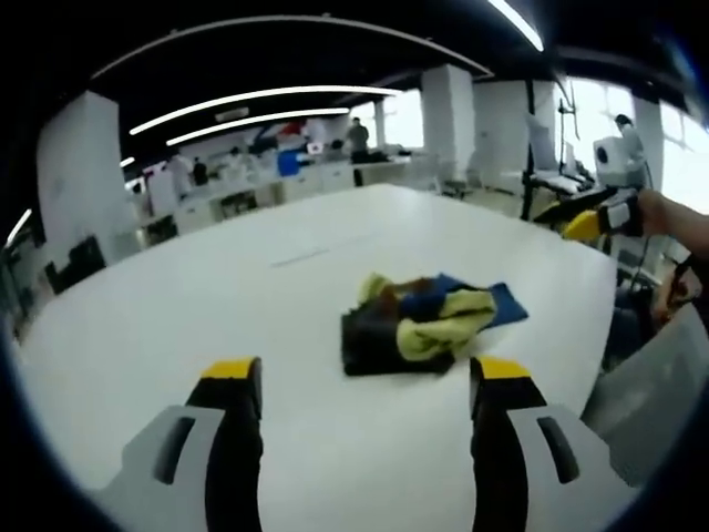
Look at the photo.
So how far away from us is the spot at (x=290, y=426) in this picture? 18.7 centimetres.
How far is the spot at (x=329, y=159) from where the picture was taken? 417.6 centimetres.
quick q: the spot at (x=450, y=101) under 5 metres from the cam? Yes.
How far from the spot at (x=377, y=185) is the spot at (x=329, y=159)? 337.4 centimetres.
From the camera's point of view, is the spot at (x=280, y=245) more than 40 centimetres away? Yes.
